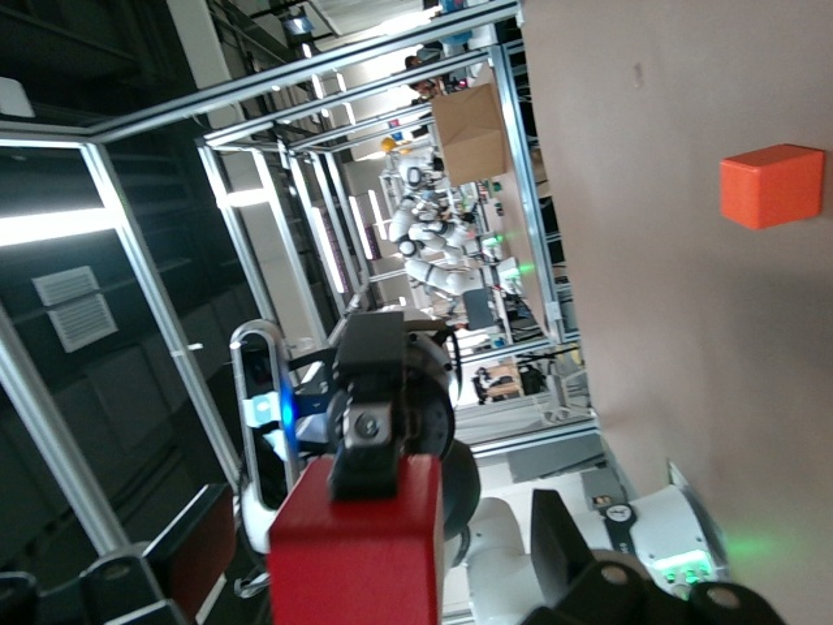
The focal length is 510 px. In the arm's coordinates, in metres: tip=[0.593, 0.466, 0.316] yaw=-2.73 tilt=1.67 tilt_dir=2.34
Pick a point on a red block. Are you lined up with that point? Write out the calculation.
Red block: pixel (771, 185)
Spot straight below the gripper: (418, 491)
Error right in the picture ≈ 0.038 m
Error up in the picture ≈ -0.256 m, ignoring height (the point only appears above the landing spot because of the viewpoint)
Picture right, in the arm's axes = (cos(yaw), sin(yaw)) = (cos(-2.73), sin(-2.73)) = (-0.916, -0.400)
Picture up, in the arm's axes = (-sin(yaw), cos(yaw)) = (0.400, -0.916)
Move = error right · picture right + error up · picture up = 0.038 · (-0.916, -0.400) + (-0.256) · (0.400, -0.916) = (-0.137, 0.219) m
Goal = tip + move = (0.593, 0.466) + (-0.137, 0.219) = (0.456, 0.685) m
Length of the move = √((-0.137)² + 0.219²) = 0.258 m
Lined up (within 0.02 m)? 0.258 ≥ 0.02, so no
